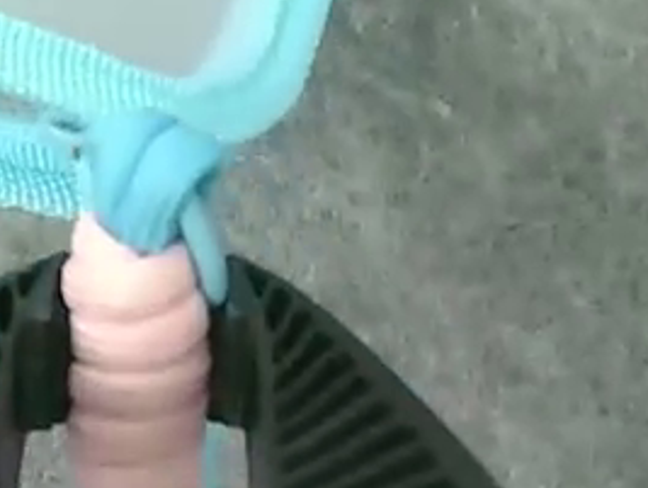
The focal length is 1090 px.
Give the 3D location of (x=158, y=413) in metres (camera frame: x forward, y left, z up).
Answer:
(0.125, 0.019, -0.019)

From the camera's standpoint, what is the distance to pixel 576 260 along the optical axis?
28.7 centimetres

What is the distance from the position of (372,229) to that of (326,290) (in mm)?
19

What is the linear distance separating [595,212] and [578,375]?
1.60 inches

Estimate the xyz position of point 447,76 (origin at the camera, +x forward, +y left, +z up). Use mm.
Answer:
(283, -32, 43)

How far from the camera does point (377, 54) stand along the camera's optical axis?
0.28 m

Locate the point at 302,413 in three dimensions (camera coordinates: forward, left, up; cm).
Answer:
(10.8, 0.2, -1.6)

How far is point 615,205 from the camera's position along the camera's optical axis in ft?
0.94

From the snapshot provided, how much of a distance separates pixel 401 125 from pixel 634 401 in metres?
0.09

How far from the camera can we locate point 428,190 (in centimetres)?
28.2

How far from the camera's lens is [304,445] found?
0.10 metres

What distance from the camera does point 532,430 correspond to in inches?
11.18

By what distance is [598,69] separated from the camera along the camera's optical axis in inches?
11.36

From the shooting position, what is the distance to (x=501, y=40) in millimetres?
286

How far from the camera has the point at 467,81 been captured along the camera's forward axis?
0.28 m

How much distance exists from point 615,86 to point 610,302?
5.5 cm
